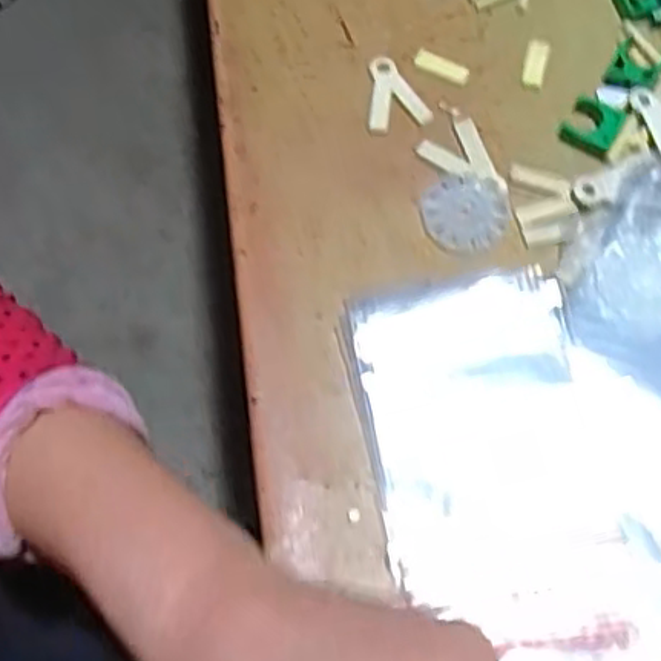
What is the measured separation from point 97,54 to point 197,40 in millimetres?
196

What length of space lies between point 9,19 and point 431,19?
1.13m

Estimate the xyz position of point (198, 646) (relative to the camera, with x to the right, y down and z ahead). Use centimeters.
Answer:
(-3.6, 8.3, 24.8)

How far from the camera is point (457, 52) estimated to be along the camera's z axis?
0.43m

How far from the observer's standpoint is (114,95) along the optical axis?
135.0 cm

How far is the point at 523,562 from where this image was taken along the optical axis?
0.33 metres

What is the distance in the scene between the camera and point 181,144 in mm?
1302

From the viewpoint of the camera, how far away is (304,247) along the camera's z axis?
38.4cm

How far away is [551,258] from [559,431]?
7.7 centimetres

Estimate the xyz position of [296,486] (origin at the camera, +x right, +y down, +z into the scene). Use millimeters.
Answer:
(-14, 58, 346)

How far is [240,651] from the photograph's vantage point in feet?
0.80

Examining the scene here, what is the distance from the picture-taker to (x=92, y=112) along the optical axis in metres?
1.35

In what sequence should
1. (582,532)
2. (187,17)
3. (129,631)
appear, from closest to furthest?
1. (129,631)
2. (582,532)
3. (187,17)

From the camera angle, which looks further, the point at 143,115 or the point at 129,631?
the point at 143,115

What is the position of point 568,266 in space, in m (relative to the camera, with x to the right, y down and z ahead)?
(0.103, -0.030, 0.381)

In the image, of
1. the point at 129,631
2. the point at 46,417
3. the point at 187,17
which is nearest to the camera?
the point at 129,631

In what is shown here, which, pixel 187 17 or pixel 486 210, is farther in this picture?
pixel 187 17

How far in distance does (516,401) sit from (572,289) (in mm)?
59

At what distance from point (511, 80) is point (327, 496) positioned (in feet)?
0.74

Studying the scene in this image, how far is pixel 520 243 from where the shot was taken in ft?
1.27

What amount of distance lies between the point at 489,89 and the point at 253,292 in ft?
0.53

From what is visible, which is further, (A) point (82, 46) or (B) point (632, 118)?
(A) point (82, 46)

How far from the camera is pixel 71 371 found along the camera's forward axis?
31.8 cm
